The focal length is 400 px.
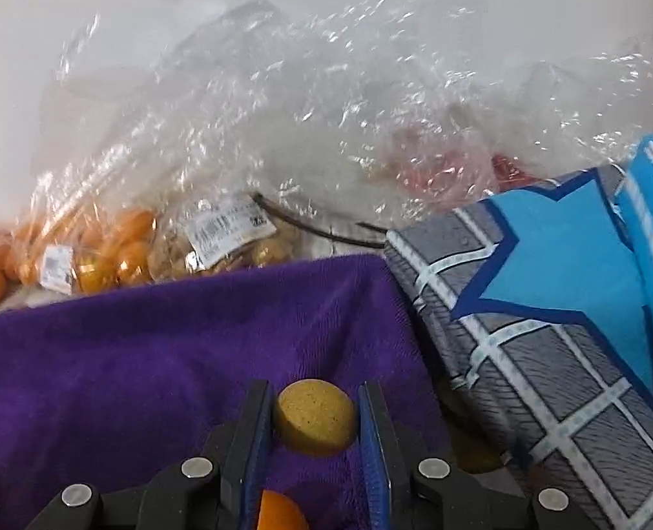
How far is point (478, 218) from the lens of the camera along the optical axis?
192mm

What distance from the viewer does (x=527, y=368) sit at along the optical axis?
0.125 metres

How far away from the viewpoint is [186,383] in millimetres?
195

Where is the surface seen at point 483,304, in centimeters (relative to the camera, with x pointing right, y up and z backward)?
(6.3, -1.5, -15.0)

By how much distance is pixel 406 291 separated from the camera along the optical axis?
18.7 cm

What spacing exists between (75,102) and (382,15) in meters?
0.282

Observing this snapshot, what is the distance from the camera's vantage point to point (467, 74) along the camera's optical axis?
283 millimetres

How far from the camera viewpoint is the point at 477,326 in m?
0.142

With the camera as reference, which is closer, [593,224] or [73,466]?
[73,466]

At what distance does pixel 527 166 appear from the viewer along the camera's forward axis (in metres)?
0.262

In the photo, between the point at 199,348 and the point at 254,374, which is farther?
the point at 199,348

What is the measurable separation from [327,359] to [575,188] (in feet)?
0.608

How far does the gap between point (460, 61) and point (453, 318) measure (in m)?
0.243

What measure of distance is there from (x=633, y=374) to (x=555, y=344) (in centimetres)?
4.5

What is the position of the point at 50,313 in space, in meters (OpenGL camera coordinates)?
(-0.186, -0.030, -0.220)

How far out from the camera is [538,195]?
0.668 feet

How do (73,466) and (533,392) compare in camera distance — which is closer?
(533,392)

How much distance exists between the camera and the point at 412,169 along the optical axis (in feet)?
0.888

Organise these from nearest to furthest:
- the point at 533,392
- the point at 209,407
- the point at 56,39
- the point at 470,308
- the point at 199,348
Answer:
1. the point at 533,392
2. the point at 470,308
3. the point at 209,407
4. the point at 199,348
5. the point at 56,39

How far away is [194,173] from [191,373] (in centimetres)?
15.8

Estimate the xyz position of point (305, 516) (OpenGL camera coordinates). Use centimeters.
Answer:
(-0.8, -9.8, -13.3)

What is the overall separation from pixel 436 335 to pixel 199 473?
0.123 m

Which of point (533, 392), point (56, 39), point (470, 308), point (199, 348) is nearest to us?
point (533, 392)
